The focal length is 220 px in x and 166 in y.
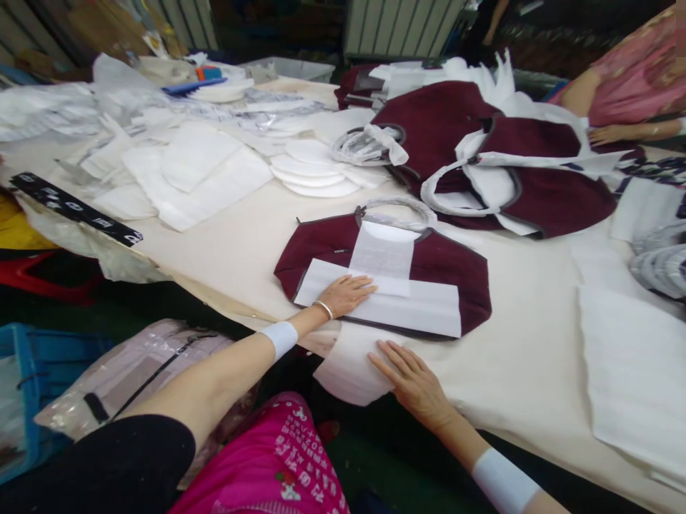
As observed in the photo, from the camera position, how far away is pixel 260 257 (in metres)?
0.55

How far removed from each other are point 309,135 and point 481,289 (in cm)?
101.1

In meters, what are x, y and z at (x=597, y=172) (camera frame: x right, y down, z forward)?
(0.751, -0.337, 0.755)

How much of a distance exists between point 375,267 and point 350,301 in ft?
0.49

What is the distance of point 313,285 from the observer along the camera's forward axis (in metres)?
0.50

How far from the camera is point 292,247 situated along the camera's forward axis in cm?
55.7

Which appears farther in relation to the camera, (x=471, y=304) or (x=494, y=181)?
(x=494, y=181)

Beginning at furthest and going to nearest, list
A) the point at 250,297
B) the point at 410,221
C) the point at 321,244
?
the point at 410,221
the point at 321,244
the point at 250,297

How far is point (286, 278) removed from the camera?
1.633ft

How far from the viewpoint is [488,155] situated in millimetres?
658

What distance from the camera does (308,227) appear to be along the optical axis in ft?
1.98

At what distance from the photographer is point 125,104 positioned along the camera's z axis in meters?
0.81

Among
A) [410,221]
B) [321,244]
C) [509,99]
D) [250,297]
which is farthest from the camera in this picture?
[509,99]

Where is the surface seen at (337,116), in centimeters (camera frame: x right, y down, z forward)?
(-2.7, -81.1, 96.6)

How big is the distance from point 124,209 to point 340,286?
671mm

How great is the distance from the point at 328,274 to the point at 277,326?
7.98 inches

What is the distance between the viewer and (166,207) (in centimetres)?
56.4

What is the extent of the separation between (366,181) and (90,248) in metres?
0.97

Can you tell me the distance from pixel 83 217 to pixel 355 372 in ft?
2.98

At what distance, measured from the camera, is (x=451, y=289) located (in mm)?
528

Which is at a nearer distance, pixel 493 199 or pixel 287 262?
pixel 287 262

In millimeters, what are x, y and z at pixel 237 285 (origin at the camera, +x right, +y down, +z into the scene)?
(-256, 91, 515)

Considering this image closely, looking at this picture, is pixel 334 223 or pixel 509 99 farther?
pixel 509 99
